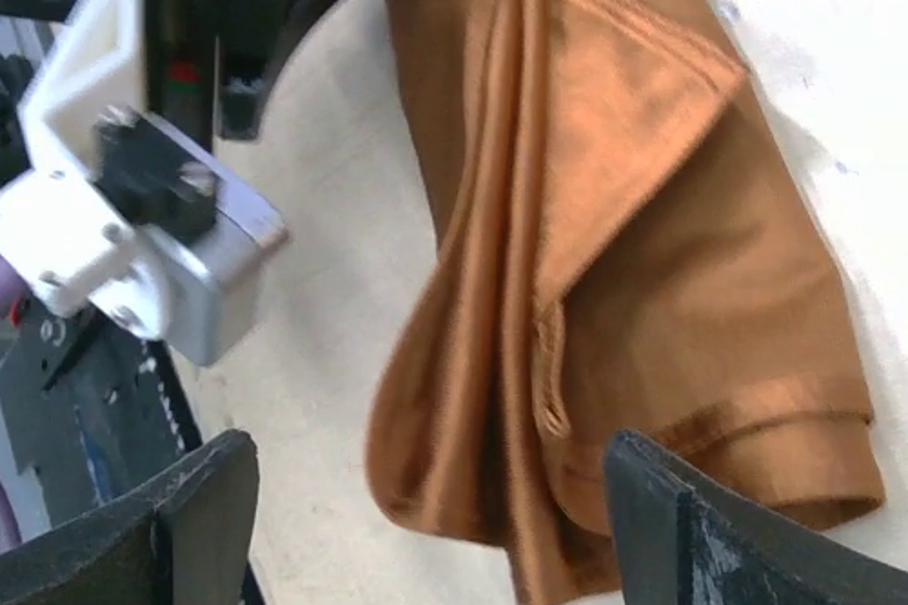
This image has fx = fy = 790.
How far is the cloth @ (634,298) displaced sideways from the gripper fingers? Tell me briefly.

Around 0.050 m to the right.

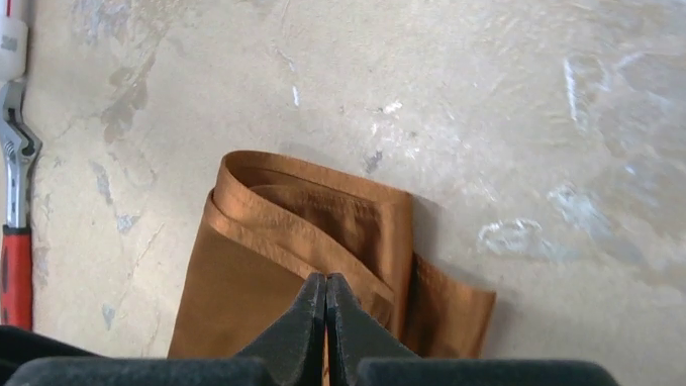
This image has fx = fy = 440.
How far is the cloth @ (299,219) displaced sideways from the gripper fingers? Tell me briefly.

Around 0.010 m to the left.

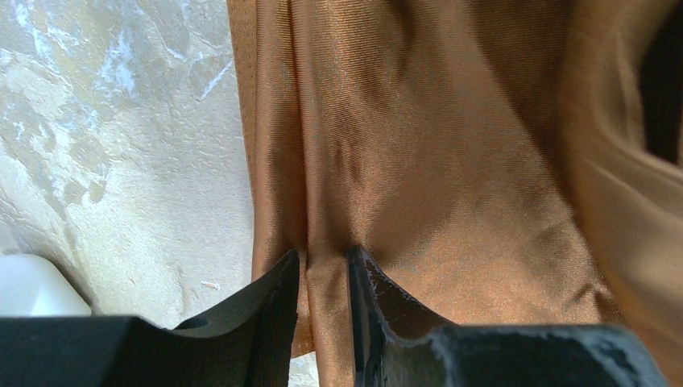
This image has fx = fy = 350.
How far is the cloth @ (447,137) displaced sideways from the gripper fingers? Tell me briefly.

Around 0.044 m to the right.

